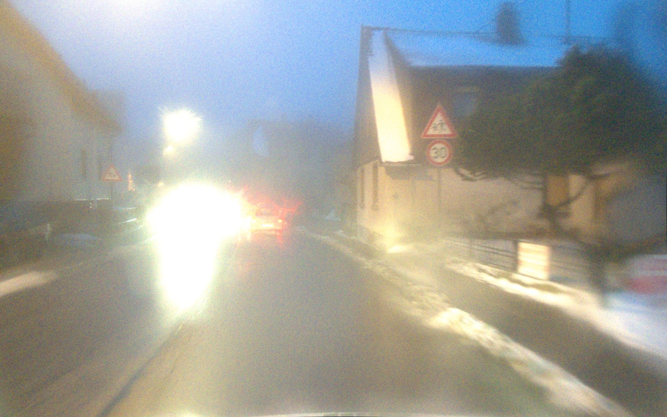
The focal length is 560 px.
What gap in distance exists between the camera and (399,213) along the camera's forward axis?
1649cm

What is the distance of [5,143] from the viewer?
17302 mm

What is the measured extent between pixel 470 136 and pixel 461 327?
17.6ft

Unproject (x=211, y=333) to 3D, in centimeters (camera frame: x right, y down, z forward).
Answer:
(-156, 150, 686)

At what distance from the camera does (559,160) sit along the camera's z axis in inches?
386

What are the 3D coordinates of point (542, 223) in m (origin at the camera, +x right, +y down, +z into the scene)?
(4.97, 0.42, 13.70)

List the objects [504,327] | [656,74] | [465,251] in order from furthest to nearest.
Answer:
1. [465,251]
2. [656,74]
3. [504,327]

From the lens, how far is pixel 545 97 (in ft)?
33.3

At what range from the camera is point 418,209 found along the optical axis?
16554mm

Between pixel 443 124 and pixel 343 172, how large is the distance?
12807 mm

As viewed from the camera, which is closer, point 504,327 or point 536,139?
point 504,327

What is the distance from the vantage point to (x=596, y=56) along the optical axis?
10.1 metres

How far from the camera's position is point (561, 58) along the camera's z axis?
1024cm

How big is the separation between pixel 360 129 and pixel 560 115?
13.0m

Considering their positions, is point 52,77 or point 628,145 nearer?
point 628,145

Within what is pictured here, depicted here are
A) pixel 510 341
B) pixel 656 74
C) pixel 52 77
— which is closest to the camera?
pixel 510 341

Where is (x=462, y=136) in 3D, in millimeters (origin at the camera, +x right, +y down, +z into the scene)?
(2874, -1521, 13085)

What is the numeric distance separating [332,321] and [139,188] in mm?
17779

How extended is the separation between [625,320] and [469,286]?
3.24 meters

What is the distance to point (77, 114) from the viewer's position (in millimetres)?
23197

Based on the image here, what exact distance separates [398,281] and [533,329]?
452cm

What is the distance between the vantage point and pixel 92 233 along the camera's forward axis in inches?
884

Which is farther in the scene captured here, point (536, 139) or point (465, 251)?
point (465, 251)
